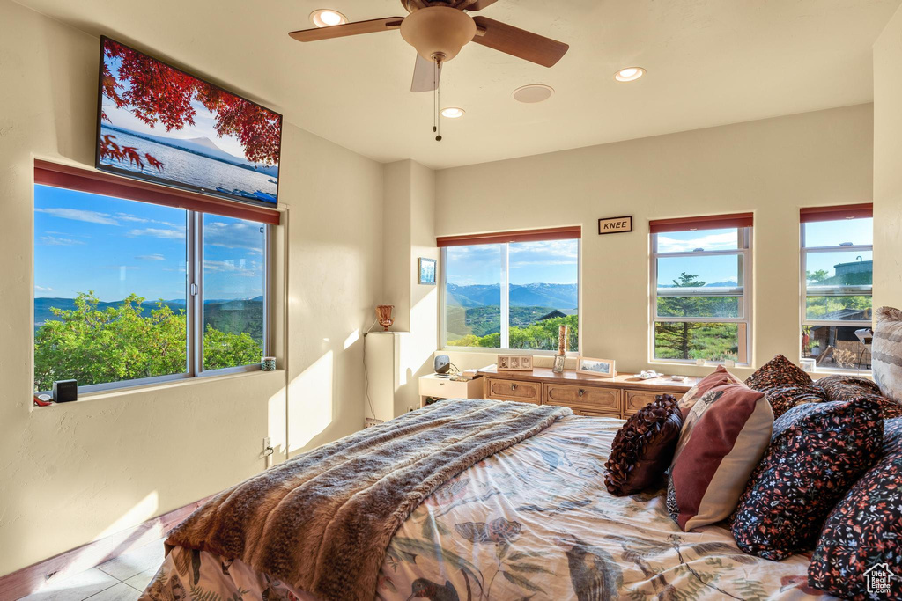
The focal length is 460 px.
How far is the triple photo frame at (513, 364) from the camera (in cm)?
400.4
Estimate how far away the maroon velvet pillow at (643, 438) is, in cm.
148.5
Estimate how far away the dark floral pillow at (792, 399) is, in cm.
152.5
